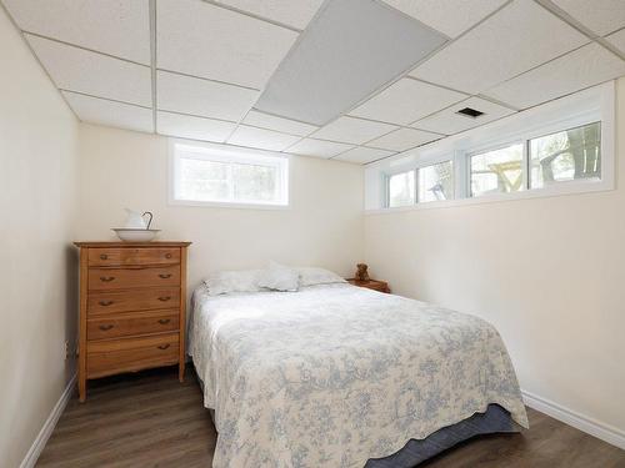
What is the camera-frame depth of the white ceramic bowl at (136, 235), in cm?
259.2
